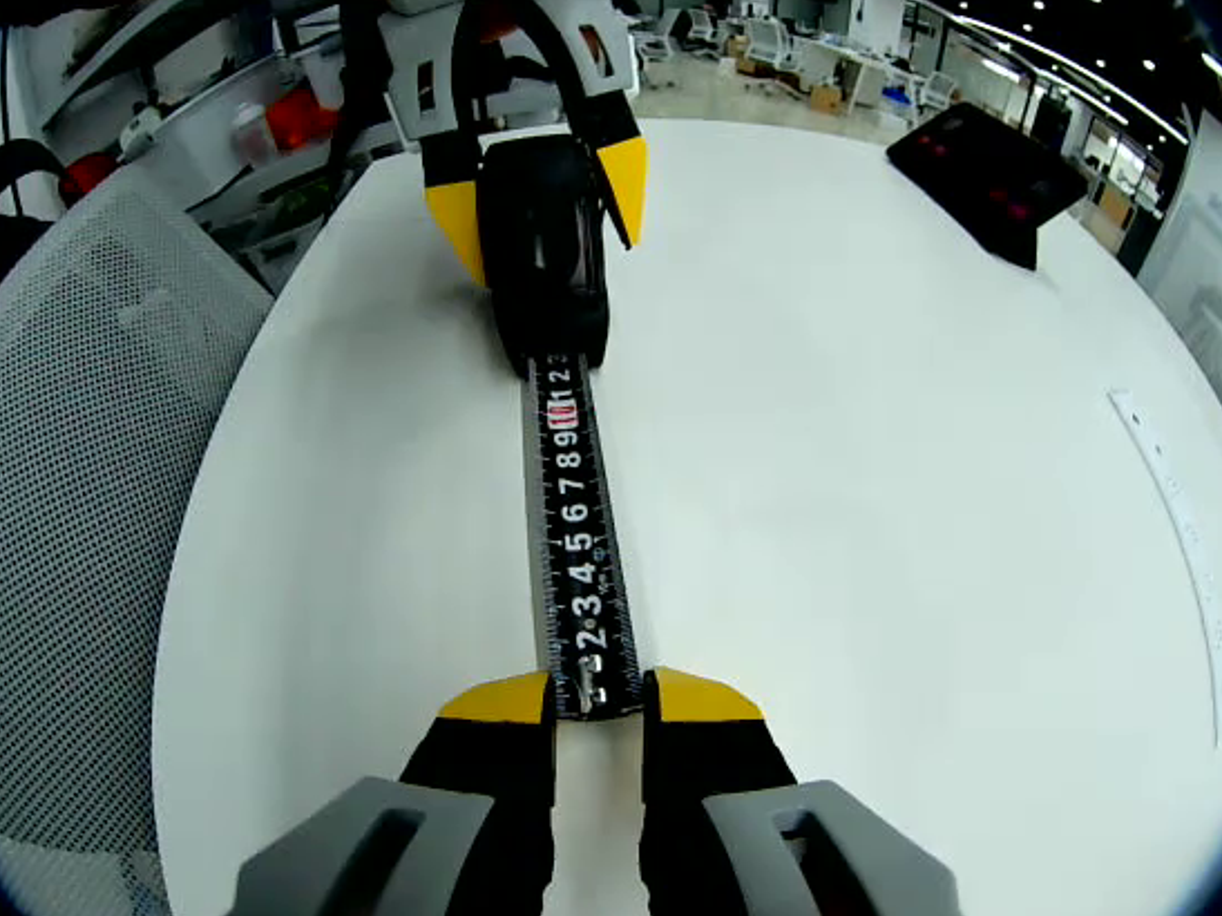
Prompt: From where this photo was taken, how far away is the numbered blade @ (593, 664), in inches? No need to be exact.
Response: Estimated at 5 in.

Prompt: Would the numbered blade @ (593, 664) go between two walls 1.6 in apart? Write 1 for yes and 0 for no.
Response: 1

